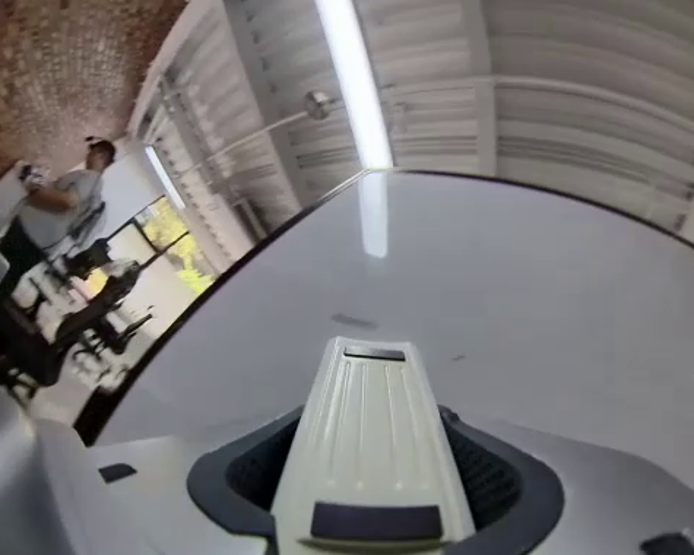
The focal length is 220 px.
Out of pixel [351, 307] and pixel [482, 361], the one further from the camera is pixel [351, 307].
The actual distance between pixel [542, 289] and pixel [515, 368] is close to 8.5 cm.
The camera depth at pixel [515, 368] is 11.2 cm.
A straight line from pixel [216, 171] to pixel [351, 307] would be 365.4 cm long.
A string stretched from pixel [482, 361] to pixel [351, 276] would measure 13.6 cm.
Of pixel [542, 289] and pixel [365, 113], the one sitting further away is pixel [365, 113].
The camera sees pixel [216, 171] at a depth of 287.6 cm.
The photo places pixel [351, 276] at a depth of 21.3 cm.
